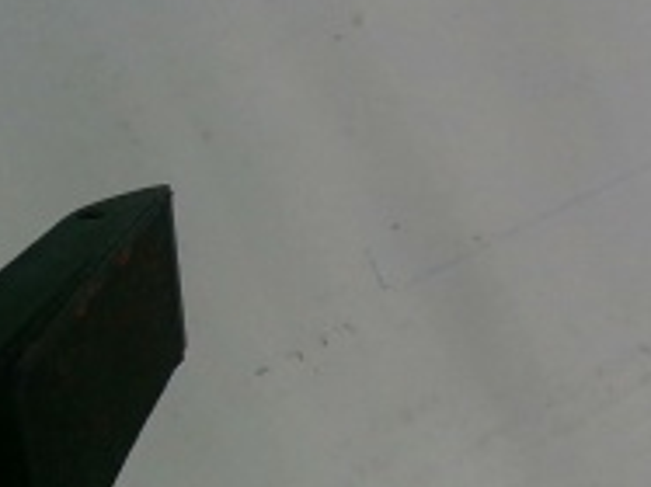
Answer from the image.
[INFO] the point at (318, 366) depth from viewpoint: 24.2 centimeters.
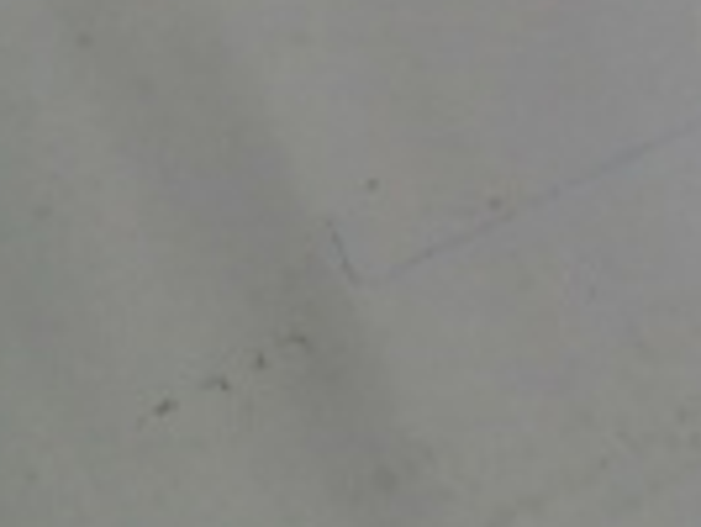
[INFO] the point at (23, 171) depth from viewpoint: 22.0 centimeters.
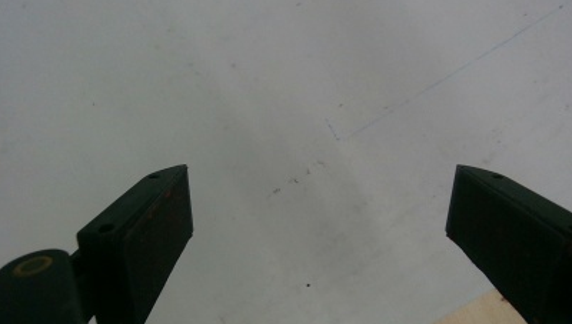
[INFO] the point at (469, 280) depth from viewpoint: 18.2 centimeters.
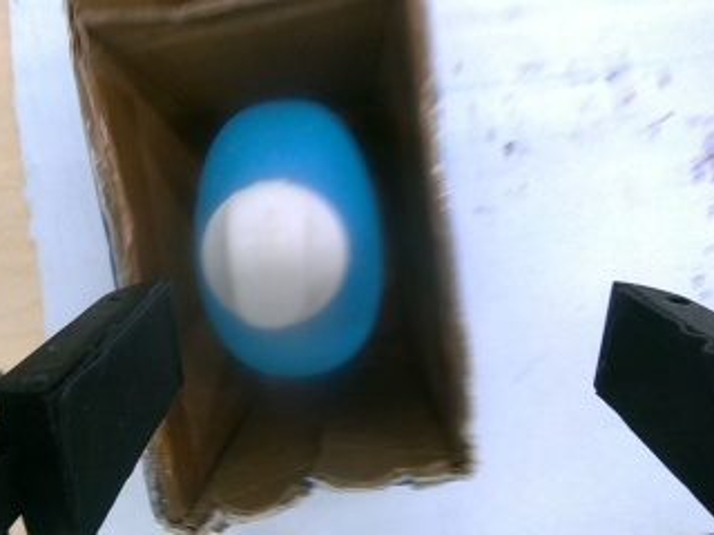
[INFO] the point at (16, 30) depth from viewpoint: 30.0 centimeters.
